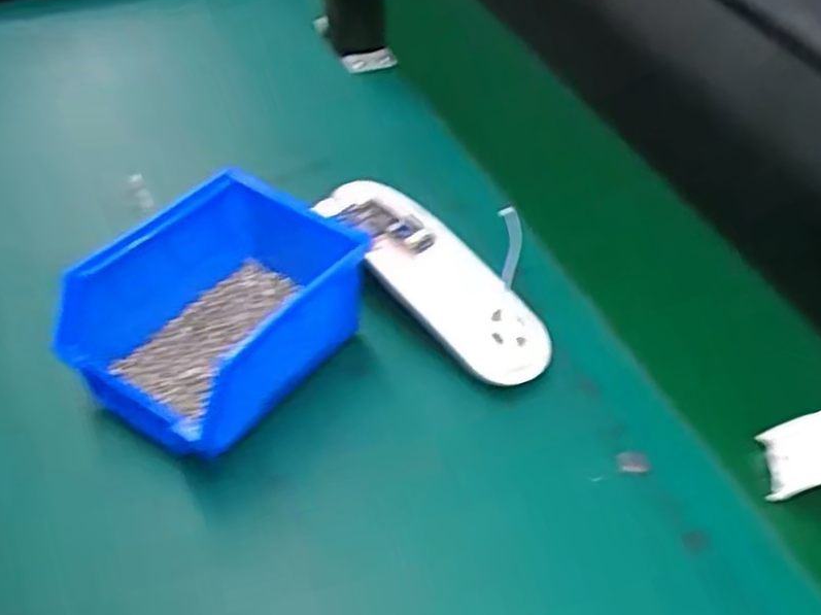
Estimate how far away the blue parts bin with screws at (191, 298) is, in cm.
41.8
